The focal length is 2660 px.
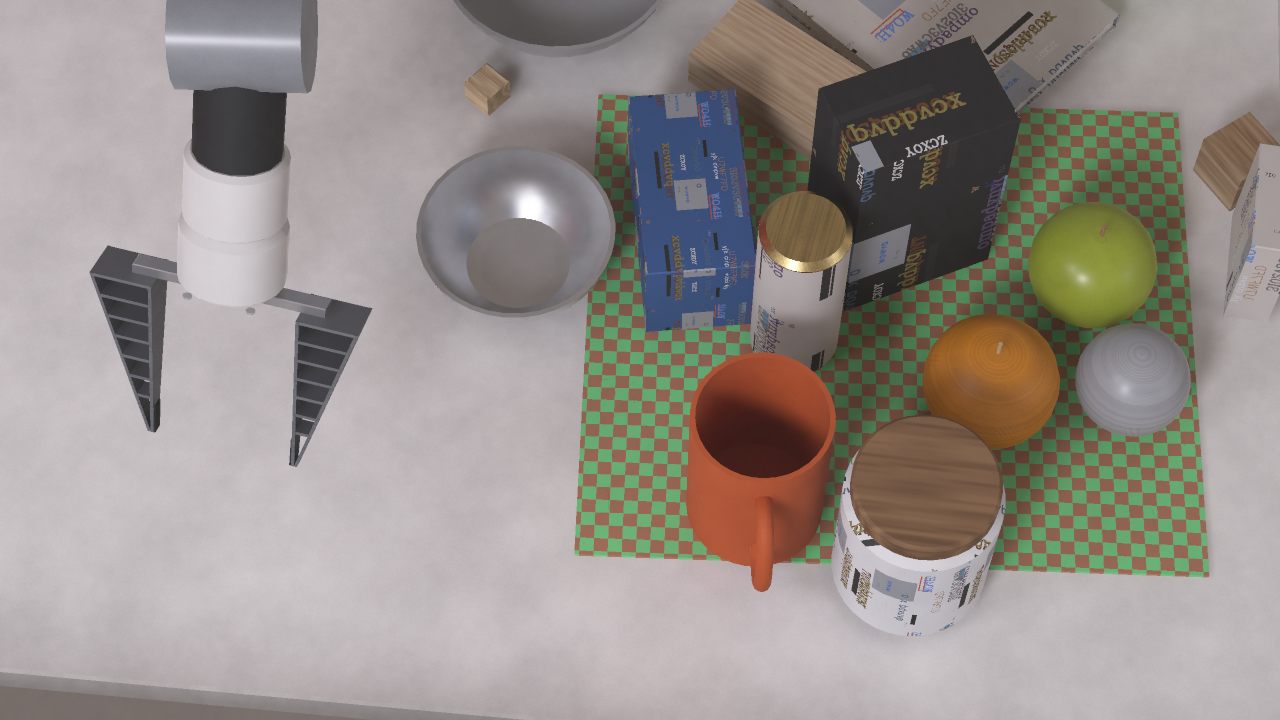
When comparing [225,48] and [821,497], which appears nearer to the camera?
[225,48]

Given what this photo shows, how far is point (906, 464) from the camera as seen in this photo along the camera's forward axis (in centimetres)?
144.2

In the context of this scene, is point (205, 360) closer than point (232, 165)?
No

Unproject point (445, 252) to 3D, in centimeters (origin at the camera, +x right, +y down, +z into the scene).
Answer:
(-11.9, -6.5, 162.2)

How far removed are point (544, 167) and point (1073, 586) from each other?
0.407 m

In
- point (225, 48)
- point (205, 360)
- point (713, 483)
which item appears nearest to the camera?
point (225, 48)

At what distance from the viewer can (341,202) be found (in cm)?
166.0

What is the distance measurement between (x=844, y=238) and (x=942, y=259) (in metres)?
0.140

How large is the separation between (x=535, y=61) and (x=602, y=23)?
5.0cm

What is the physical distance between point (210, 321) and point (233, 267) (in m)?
0.283

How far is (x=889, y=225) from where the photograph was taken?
154.6 centimetres

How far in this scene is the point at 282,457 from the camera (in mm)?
1578

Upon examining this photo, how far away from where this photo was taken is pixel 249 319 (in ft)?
5.320

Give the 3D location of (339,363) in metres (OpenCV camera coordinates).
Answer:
(-0.157, 0.002, 1.393)

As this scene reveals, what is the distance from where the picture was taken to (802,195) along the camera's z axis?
1.503m

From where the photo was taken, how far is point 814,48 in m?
1.674

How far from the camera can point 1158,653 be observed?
4.992 ft
